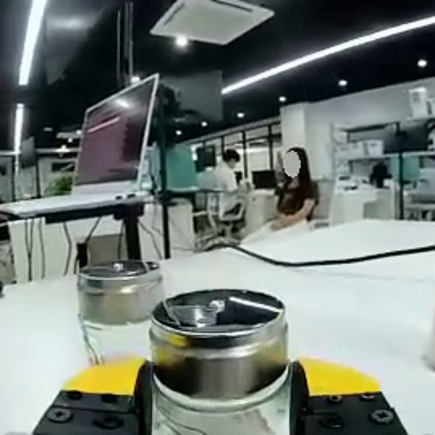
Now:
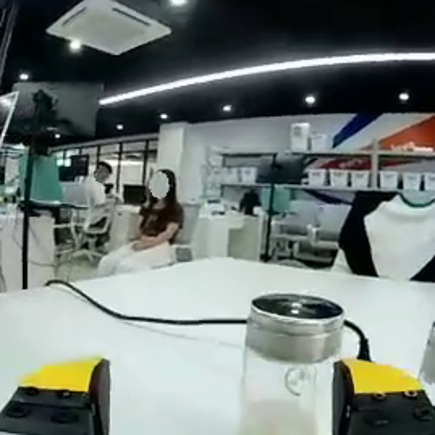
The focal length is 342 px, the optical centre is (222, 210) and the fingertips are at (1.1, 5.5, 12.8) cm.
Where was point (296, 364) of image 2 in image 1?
out of view
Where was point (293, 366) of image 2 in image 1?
out of view
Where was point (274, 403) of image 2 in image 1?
out of view
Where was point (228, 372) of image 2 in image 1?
[401, 295]
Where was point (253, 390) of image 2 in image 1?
out of view
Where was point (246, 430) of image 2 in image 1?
out of view
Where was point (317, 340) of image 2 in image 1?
out of view
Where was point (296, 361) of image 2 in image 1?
out of view
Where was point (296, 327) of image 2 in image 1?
out of view
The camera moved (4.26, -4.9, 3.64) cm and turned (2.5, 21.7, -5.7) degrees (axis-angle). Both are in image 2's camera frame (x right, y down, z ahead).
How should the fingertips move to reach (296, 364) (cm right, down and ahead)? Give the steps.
In image 1: out of view, so can't triangulate
Estimated depth: about 15.6 cm
Right of the camera: about 3.7 cm
Down from the camera: about 7.8 cm
From the fingertips = (right, down, depth) - fingertips = (3.7, 7.8, 15.6) - (1.1, 5.5, 12.8) = (2.6, 2.3, 2.8) cm
Would the fingertips close on that exact spot? no
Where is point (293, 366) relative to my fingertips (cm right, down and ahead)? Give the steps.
In image 1: out of view, so can't triangulate
Estimated depth: about 15.7 cm
Right of the camera: about 3.6 cm
Down from the camera: about 7.9 cm
From the fingertips = (right, down, depth) - fingertips = (3.6, 7.9, 15.7) - (1.1, 5.5, 12.8) = (2.5, 2.4, 2.9) cm
Would the fingertips close on that exact spot? no
